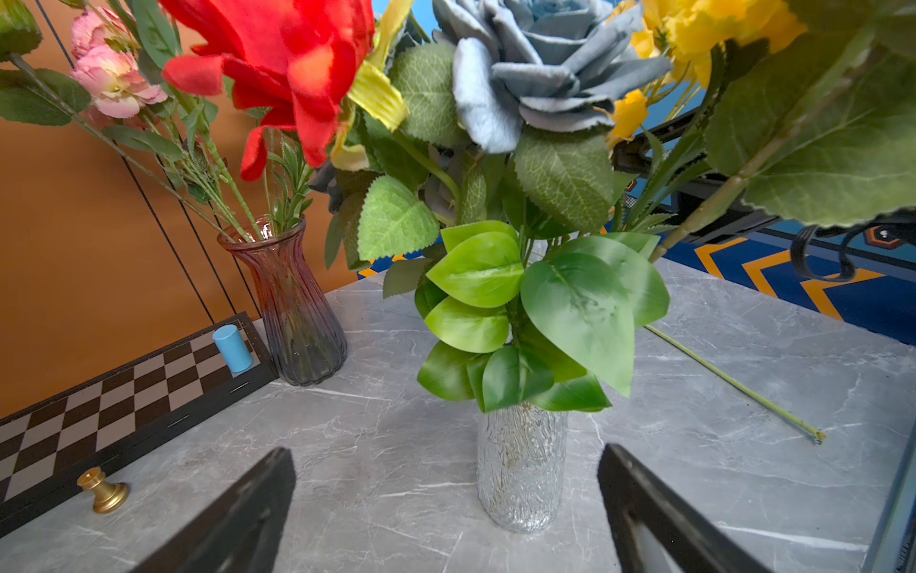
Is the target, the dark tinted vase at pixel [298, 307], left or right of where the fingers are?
Left
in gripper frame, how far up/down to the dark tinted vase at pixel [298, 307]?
Down 5.2 inches
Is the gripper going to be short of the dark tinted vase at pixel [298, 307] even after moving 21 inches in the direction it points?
No
